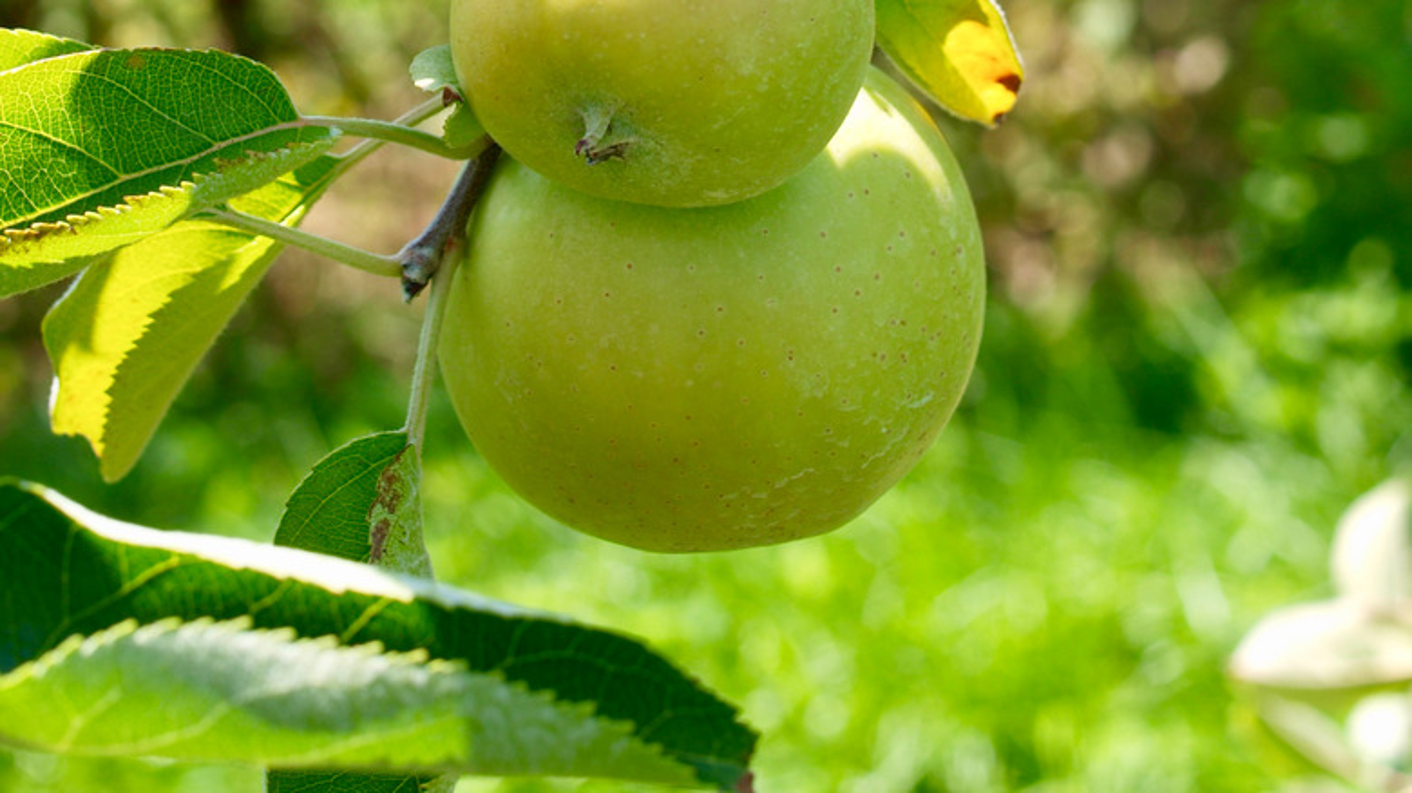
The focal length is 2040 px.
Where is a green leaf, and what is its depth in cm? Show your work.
Position in the image: (160, 319)
Opposite edges: (55, 431), (326, 156)
Size in pixels = sqrt((326 - 55)^2 + (431 - 156)^2) = 386 px
Actual size: about 5.8 cm
Depth = focal length * actual size / size in pixels = 2040 * 5.8 / 386 = 30.7 cm
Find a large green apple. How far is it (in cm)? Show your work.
Position in the image: (723, 343)
Opposite edges: (457, 408), (983, 272)
Size in pixels = sqrt((983 - 457)^2 + (408 - 272)^2) = 543 px
Actual size: about 7.6 cm
Depth = focal length * actual size / size in pixels = 2040 * 7.6 / 543 = 28.6 cm
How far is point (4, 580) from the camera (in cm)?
21.8
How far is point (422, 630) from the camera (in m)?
0.216
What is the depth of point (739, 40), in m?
0.246
